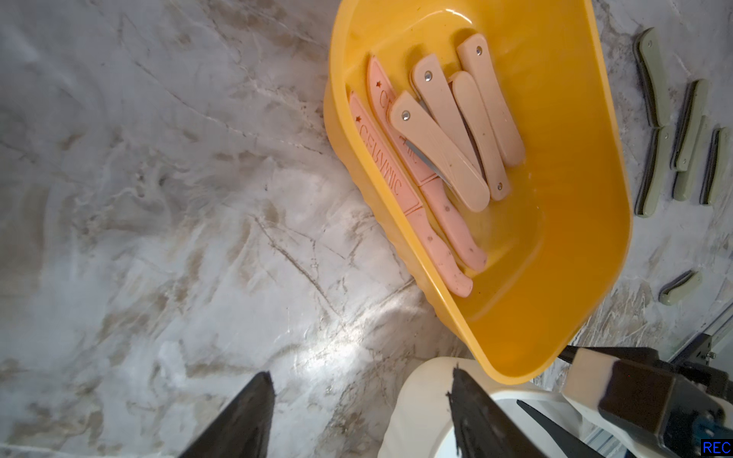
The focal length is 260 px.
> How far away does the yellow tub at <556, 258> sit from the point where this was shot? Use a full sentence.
The distance from the camera to the yellow tub at <556, 258> comes out to 22.8 centimeters.
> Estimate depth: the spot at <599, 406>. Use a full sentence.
Looking through the camera, the spot at <599, 406> is about 13.4 centimeters away.
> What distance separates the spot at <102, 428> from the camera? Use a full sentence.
The distance from the camera to the spot at <102, 428> comes out to 14.6 centimeters.
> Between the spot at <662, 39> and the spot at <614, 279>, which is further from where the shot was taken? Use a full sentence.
Seen from the camera, of the spot at <614, 279> and the spot at <662, 39> the further one is the spot at <662, 39>.
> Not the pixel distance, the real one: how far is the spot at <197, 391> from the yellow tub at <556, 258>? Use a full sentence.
Going straight from the spot at <197, 391> to the yellow tub at <556, 258> covers 29.4 centimeters.
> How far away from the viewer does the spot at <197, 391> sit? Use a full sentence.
In camera coordinates, the spot at <197, 391> has a depth of 16.2 centimeters.
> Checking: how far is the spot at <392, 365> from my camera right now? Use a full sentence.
The range from the camera to the spot at <392, 365> is 21.3 centimeters.
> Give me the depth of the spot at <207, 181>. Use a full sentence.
The distance between the lens and the spot at <207, 181> is 14.7 centimeters.
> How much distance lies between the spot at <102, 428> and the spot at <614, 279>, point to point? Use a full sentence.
The vector from the spot at <102, 428> to the spot at <614, 279> has a length of 35.2 centimeters.
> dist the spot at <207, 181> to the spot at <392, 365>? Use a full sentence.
A string stretched from the spot at <207, 181> to the spot at <392, 365> would measure 18.4 centimeters.
